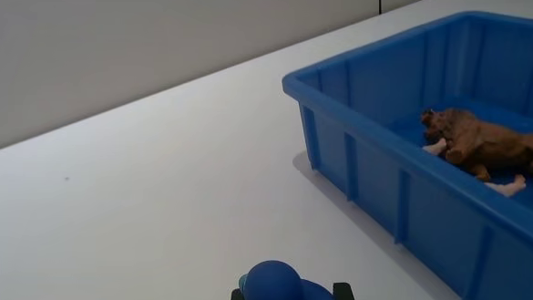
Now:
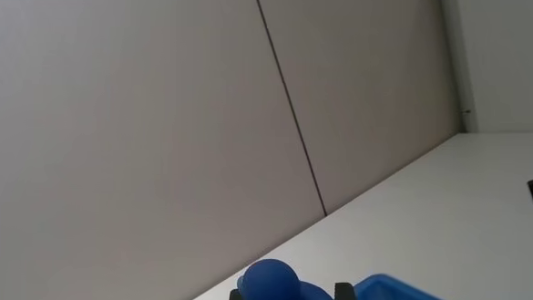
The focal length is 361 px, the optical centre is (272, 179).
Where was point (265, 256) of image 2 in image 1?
[308, 39]
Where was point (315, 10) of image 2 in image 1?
out of view
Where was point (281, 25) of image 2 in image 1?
out of view
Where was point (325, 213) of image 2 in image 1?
[380, 11]
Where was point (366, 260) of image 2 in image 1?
hidden
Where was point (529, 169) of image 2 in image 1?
out of view
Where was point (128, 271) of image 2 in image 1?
[161, 12]
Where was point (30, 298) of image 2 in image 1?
[54, 11]
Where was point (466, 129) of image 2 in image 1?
out of view
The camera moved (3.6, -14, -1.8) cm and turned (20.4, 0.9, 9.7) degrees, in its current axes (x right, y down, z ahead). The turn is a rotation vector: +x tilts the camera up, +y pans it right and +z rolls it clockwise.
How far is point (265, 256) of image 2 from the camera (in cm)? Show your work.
In image 1: (308, 39)
Lens distortion: small
Corrected for the turn = (308, 39) rotated by (-20.4, -0.9, -9.7) degrees = (288, 170)
Disparity in y = 170 − 256 = -86 px
Pixels from centre = 170 − 179 = -9 px
Depth = (focal length × move down − pixels from centre × move ahead) / disparity = (361 × (-14) − (-9) × (-1.8)) / (-86) = (-5054 − 16.2) / (-86) = -5070.2 / (-86) = 59.0 cm
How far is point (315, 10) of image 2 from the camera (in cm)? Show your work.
In image 1: out of view, so can't triangulate
Estimated depth ≈ 61.2 cm
